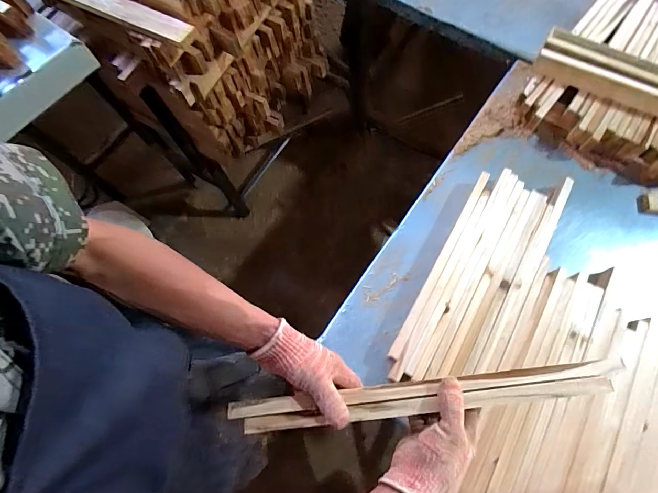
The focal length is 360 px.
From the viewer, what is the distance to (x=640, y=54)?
2.679 ft

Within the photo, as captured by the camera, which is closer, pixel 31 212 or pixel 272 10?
pixel 31 212

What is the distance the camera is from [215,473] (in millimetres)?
545

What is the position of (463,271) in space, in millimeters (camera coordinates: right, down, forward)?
(274, 51, 707)

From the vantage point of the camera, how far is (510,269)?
2.300 feet

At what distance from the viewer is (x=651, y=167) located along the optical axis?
763mm

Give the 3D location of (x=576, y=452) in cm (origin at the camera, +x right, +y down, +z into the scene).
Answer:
(42.1, 35.0, 57.2)

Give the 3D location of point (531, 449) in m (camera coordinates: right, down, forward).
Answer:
(0.350, 0.350, 0.587)

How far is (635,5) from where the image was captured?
88.8cm

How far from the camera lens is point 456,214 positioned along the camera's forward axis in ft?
2.550

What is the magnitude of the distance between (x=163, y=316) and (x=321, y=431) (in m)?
0.989

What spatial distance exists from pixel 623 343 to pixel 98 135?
1.728 meters

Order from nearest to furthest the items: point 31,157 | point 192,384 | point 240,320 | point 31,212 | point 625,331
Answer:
point 31,212, point 31,157, point 240,320, point 192,384, point 625,331

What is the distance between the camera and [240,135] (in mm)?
1047

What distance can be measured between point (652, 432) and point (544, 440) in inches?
7.55

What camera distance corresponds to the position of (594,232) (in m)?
0.752

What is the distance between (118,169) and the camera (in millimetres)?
1668

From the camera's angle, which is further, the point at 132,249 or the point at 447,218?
the point at 447,218

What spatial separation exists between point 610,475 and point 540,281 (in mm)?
345

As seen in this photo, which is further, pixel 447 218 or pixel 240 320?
pixel 447 218

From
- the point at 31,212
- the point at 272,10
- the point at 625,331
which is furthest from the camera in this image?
the point at 272,10

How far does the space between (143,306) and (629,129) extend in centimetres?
99.9

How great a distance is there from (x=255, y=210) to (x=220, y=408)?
1.089m
